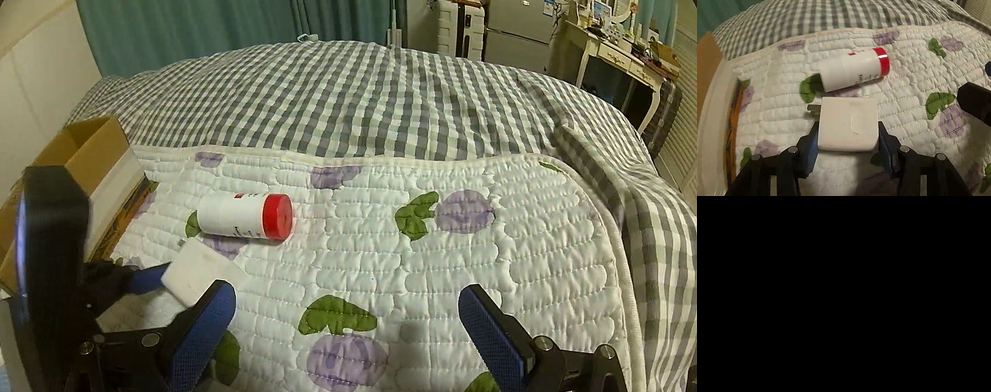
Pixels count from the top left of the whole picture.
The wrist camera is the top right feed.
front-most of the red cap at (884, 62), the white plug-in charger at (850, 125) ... white plug-in charger
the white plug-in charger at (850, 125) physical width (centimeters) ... 5
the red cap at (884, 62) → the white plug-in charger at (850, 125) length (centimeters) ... 8
